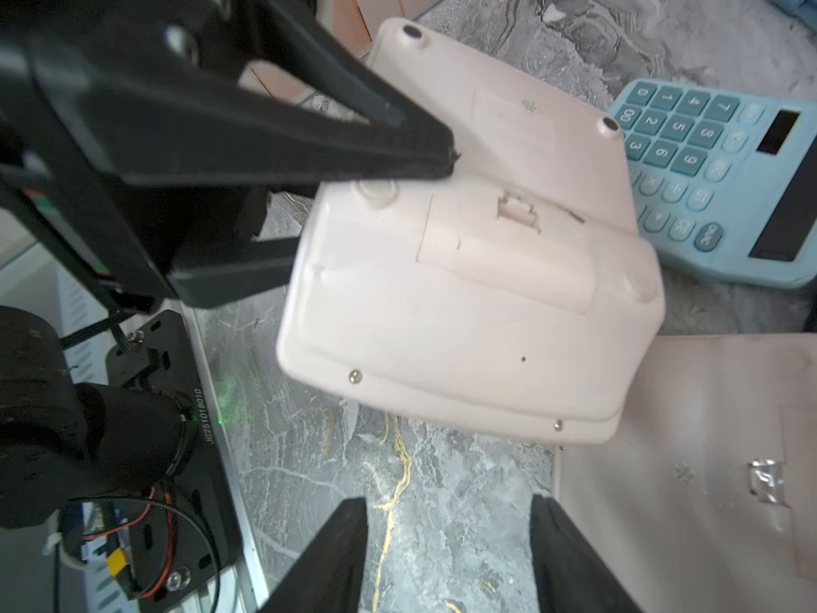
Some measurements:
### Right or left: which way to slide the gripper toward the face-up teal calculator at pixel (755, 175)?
Right.

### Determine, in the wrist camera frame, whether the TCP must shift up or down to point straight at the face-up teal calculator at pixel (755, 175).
Up.

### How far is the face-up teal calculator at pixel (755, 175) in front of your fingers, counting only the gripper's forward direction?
Approx. 0.156m.

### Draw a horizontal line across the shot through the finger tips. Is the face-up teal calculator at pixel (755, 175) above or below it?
Above.

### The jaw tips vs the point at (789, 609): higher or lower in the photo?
Higher.

